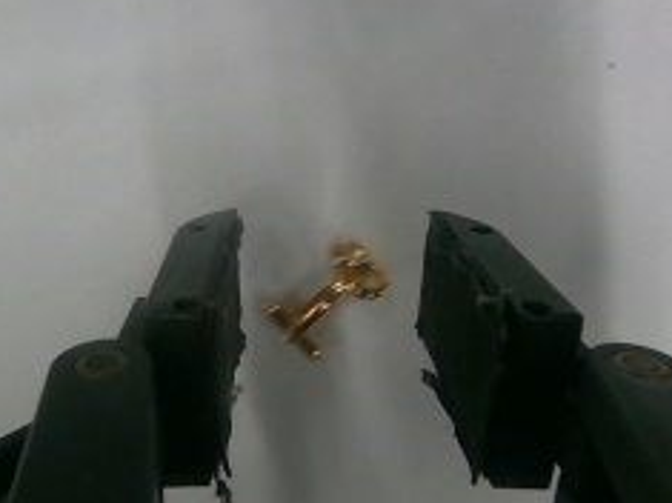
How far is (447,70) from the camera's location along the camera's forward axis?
131mm

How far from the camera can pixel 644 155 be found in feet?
0.488

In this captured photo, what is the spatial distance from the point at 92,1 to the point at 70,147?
2.7cm

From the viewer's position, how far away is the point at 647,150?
5.84 inches

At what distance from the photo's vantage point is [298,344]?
5.37 inches

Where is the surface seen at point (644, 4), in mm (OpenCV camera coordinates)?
(66, -53, 139)

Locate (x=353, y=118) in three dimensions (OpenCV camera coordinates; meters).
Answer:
(0.003, -0.027, 0.128)

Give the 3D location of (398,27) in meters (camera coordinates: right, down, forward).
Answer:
(0.012, -0.045, 0.126)

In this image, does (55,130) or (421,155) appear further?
(421,155)

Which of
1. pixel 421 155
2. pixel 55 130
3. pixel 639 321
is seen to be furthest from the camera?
pixel 639 321

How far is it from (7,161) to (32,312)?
31mm

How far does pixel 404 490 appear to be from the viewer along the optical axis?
0.154m

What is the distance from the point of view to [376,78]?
0.127m

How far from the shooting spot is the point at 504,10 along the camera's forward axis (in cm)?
13.1

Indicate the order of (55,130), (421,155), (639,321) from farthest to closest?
(639,321) → (421,155) → (55,130)

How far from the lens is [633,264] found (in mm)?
155

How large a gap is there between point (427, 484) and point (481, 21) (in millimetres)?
108

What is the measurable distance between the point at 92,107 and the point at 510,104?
3.41 inches

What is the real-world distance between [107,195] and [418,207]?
6.5 cm

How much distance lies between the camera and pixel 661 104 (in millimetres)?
147

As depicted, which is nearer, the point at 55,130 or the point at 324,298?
the point at 55,130

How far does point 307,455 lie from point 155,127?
82mm

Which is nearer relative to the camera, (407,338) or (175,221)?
(175,221)
